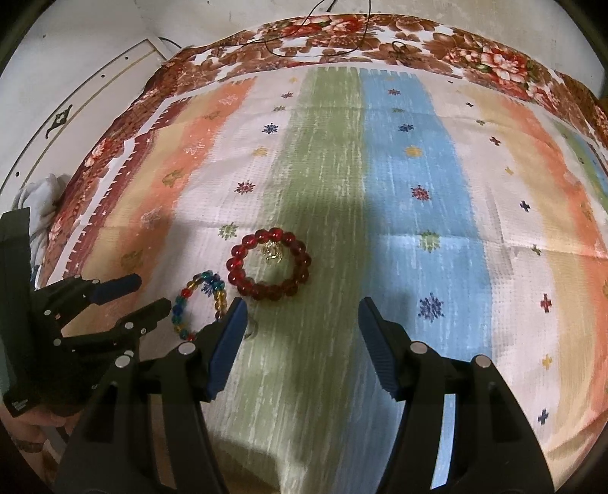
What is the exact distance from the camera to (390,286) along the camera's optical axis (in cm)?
17.5

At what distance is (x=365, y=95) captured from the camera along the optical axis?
31.5cm

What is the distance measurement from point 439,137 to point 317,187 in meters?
0.183

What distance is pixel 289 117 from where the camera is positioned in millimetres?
311

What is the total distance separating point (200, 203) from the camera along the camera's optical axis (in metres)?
0.254

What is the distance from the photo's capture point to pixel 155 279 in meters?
0.215

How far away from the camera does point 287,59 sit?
0.451m

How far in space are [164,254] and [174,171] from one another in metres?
0.144

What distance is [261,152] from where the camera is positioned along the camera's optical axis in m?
0.279

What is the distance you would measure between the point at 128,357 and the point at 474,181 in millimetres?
318

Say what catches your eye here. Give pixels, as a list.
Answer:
- thin dark cable (323, 56)

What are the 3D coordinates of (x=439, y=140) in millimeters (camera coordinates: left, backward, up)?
(-176, -243, 138)

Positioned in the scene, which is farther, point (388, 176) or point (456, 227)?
point (388, 176)

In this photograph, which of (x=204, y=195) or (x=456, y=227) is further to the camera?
(x=204, y=195)

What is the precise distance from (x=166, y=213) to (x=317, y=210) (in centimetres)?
19.1

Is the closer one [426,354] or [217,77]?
[426,354]

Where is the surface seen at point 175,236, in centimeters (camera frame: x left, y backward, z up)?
(14.6, -23.8, 1.1)

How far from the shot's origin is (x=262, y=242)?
0.213 metres
